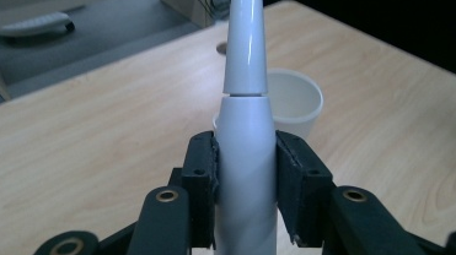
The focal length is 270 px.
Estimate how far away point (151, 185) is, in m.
0.302
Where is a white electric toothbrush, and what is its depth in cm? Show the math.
Position in the image: (246, 135)
Edges: (216, 138), (274, 138)
Size in the image = 274 - 216 = 58 px
Actual size ≈ 2.1 cm
Depth = focal length × actual size / size in the image = 270 × 2.1 / 58 = 9.8 cm
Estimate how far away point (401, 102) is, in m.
0.394
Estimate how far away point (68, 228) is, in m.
0.268
